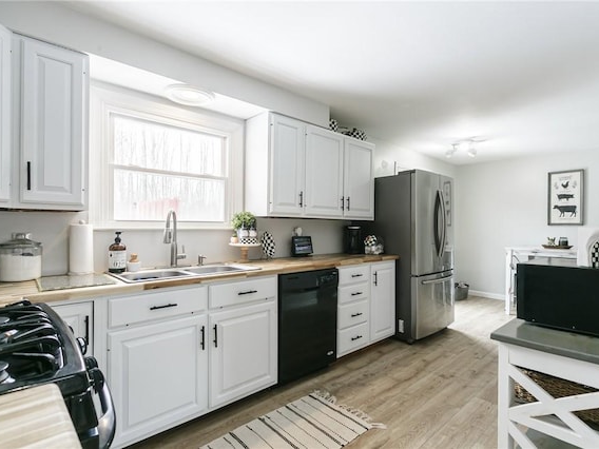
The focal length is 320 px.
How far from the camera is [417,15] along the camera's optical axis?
6.06ft

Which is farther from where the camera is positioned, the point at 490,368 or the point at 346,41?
the point at 490,368

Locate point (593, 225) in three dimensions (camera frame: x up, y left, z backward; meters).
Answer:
(-0.01, -4.28, -4.57)

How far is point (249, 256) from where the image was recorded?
3037mm

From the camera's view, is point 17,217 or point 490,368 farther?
point 490,368

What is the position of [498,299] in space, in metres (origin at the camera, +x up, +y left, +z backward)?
(-1.29, -3.40, -5.40)

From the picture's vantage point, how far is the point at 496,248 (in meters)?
5.54

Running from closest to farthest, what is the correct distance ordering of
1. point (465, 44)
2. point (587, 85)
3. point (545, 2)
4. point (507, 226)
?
point (545, 2)
point (465, 44)
point (587, 85)
point (507, 226)

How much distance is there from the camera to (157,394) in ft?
6.00

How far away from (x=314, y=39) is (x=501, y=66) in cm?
147

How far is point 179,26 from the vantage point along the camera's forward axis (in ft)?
6.60

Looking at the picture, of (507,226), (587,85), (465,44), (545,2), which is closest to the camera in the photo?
(545,2)

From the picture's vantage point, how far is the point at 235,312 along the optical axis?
7.13 ft

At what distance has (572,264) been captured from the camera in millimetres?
1460

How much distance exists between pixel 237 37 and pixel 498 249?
541cm

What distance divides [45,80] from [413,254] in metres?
3.27

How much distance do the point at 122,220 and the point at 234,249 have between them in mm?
936

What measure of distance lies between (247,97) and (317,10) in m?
0.98

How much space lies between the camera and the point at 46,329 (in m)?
0.88

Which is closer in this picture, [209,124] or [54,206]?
[54,206]

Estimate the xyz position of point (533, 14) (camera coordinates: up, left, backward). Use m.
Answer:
(1.20, -1.34, -1.80)

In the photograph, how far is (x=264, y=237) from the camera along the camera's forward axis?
10.1 feet

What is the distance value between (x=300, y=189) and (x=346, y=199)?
26.3 inches
